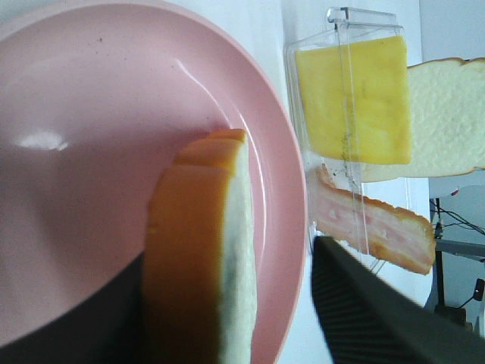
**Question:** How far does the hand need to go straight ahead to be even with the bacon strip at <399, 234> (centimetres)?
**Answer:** That'd be 11.8 cm.

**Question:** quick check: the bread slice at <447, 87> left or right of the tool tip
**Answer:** I'm going with right.

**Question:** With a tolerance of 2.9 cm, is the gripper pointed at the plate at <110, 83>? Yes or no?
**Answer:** No

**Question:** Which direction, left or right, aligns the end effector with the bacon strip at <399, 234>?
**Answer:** Right, that's it.

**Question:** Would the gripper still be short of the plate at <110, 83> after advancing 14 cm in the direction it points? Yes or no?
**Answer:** No

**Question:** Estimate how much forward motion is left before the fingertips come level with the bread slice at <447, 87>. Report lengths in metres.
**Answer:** 0.215 m along the approach axis.

